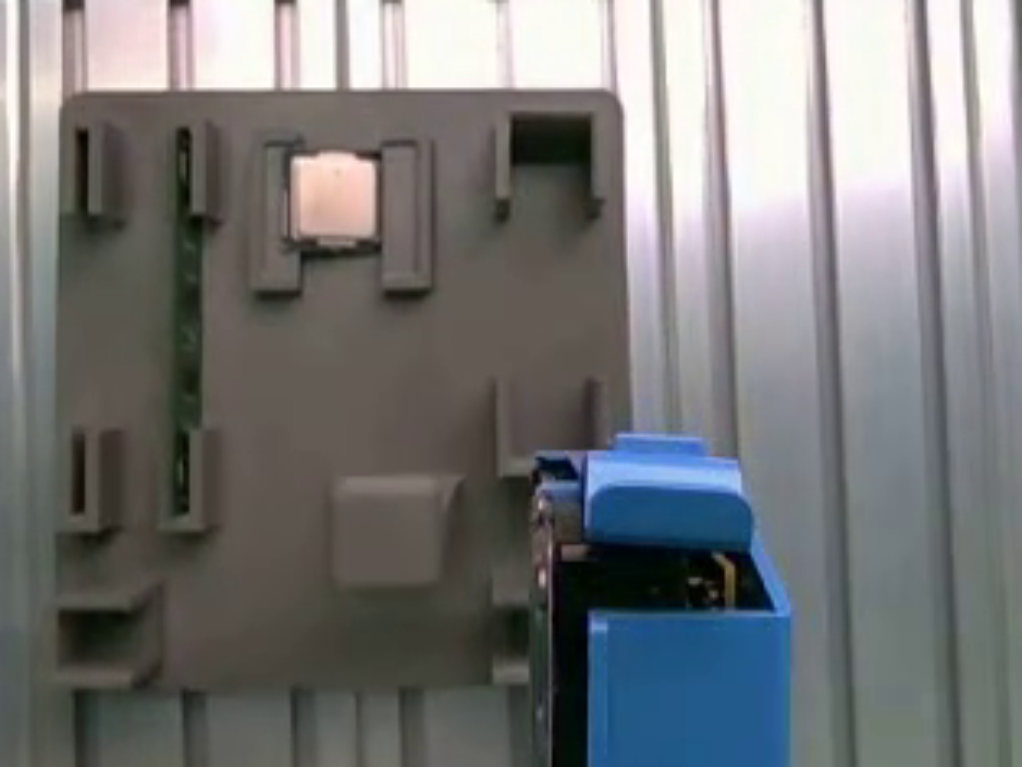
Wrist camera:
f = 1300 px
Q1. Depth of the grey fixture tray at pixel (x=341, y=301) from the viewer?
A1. 468 millimetres

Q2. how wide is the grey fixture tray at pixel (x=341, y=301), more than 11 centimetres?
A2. Yep

